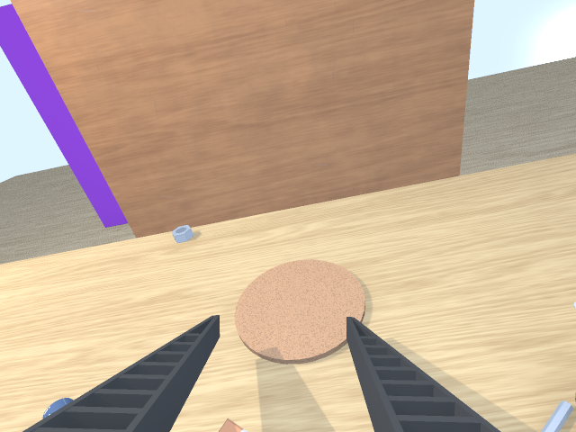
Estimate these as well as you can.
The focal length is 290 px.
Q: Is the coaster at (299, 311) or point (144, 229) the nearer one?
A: It's the coaster at (299, 311).
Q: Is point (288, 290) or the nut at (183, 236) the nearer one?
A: It's point (288, 290).
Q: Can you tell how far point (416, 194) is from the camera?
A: Maybe 31.0 cm.
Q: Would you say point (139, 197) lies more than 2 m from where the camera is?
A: No
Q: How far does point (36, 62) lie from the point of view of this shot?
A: That's 161.9 cm.
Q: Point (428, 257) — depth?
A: 22.3 cm, roughly.
